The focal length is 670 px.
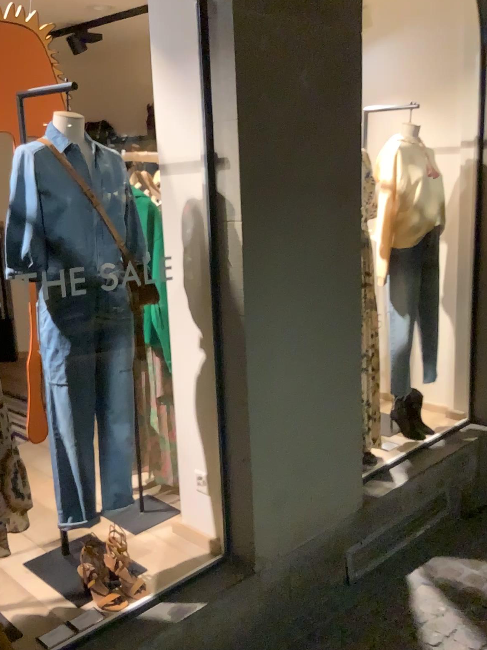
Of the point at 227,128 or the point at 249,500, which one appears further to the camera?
the point at 249,500

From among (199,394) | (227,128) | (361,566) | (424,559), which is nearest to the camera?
(227,128)

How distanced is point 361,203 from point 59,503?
2.00 m

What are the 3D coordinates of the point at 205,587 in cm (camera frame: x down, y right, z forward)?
(94, -13, 239)

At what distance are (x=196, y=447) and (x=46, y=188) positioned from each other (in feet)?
3.73

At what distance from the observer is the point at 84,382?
86.5 inches

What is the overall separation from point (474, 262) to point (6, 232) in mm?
2577

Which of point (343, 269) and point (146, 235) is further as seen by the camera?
point (343, 269)

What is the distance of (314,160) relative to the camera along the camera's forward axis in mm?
2441

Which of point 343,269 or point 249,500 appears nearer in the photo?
point 249,500

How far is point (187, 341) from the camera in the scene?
250 centimetres

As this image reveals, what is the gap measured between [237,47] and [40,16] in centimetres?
212

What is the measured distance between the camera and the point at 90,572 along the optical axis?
2353mm

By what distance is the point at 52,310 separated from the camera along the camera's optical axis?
2072 millimetres

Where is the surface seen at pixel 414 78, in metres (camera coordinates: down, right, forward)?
(-1.40, 0.97, 3.80)

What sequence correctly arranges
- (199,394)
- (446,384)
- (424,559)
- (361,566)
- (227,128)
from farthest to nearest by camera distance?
1. (446,384)
2. (424,559)
3. (361,566)
4. (199,394)
5. (227,128)

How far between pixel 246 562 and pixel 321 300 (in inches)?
40.3

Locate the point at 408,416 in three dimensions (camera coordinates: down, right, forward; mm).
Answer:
(507, 919, 3743)

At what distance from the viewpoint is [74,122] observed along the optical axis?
85.0 inches

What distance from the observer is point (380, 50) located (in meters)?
3.92

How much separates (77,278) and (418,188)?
201 cm

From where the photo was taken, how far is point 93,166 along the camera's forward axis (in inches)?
83.0

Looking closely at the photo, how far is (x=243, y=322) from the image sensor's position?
2297 mm
